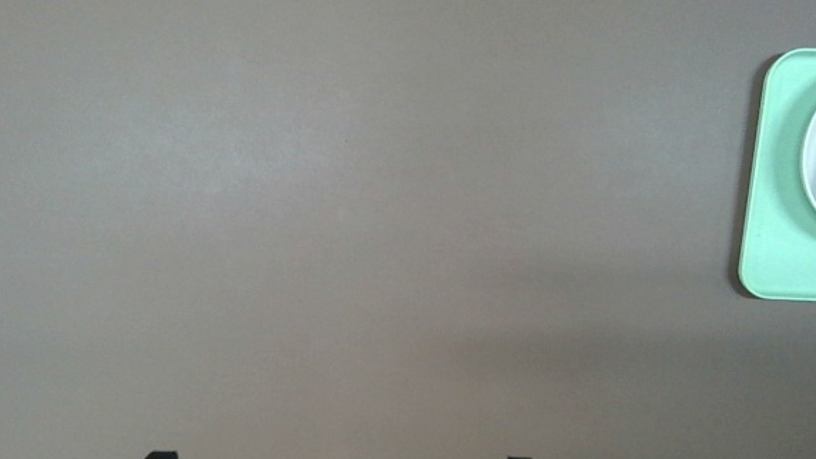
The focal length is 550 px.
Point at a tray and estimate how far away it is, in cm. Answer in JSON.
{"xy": [786, 237], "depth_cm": 60.5}
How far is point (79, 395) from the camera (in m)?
0.667
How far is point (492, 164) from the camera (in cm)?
61.2
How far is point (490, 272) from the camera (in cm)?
62.8
